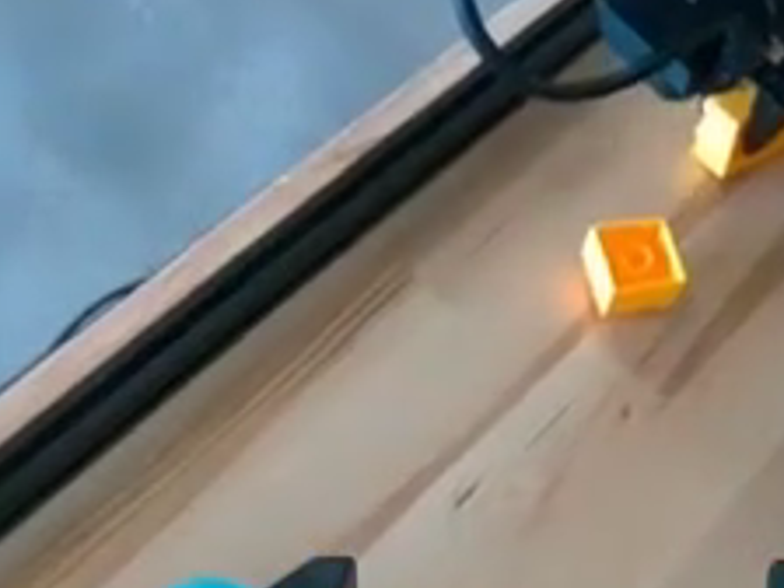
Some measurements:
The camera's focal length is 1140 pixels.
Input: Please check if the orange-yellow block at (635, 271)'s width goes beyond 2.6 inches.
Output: nope
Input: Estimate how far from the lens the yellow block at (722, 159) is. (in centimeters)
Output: It's about 51.1 centimeters away.
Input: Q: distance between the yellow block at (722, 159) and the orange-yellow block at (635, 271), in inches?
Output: About 3.4 inches.
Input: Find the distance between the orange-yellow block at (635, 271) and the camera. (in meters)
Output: The depth is 0.465 meters.
